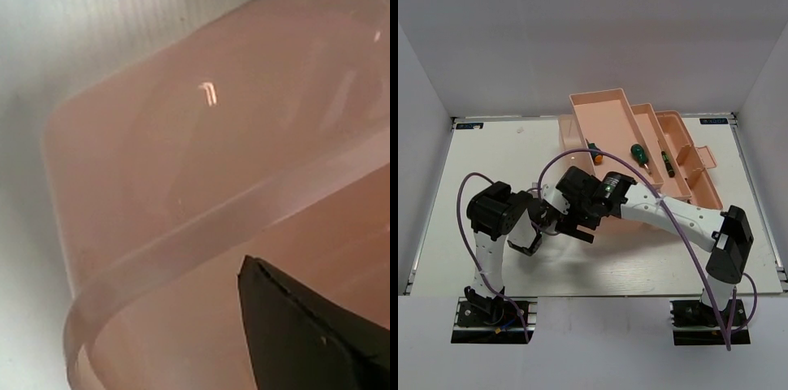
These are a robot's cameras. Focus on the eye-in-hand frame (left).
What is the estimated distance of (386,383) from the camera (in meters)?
0.077

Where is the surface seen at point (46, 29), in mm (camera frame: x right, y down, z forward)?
(-71, -79, 260)

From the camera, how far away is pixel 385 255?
0.344 m

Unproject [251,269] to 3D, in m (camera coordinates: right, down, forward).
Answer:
(0.014, 0.019, 0.144)

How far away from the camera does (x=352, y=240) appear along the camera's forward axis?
33.9cm

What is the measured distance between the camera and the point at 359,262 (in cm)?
34.1

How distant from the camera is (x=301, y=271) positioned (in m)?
0.337

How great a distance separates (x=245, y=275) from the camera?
0.152m

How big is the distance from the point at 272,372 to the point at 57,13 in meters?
0.201

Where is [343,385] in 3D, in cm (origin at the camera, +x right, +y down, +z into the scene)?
(2.2, 2.9, 8.8)

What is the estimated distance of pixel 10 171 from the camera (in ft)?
0.931

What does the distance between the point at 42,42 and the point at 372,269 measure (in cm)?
22.6

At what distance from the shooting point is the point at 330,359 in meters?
0.093

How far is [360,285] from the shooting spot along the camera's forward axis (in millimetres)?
340
